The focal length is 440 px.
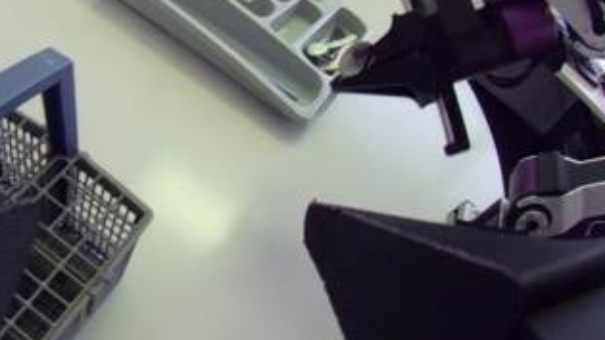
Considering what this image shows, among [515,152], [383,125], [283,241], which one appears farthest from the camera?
[515,152]

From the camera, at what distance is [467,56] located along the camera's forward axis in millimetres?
308

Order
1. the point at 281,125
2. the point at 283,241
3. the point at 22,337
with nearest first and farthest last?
the point at 22,337
the point at 283,241
the point at 281,125

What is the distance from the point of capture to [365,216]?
0.09 meters

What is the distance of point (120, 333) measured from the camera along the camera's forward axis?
0.31 metres

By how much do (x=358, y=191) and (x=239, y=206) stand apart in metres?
0.15

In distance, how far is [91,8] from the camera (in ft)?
1.59

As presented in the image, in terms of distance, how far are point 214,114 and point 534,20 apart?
34.3cm

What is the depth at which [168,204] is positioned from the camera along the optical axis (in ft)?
1.28

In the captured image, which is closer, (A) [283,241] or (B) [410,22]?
(B) [410,22]

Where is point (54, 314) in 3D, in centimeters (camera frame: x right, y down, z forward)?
(-12.5, 8.2, 19.7)

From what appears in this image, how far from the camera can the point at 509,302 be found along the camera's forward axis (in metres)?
0.05

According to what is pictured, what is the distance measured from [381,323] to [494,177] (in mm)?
649

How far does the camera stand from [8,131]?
0.769 feet

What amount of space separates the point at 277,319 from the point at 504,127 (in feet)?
7.08

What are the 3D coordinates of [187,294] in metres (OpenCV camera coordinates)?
(-0.093, 0.109, 0.355)

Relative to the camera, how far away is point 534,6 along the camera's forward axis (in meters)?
0.29

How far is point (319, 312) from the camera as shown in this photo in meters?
0.40

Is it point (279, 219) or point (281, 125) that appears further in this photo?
point (281, 125)

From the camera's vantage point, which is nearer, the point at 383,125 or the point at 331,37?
the point at 383,125

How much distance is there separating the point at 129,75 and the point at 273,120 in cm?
17.6

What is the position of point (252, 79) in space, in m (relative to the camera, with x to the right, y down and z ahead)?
(-0.055, -0.102, 0.484)

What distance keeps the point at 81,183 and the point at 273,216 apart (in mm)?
227
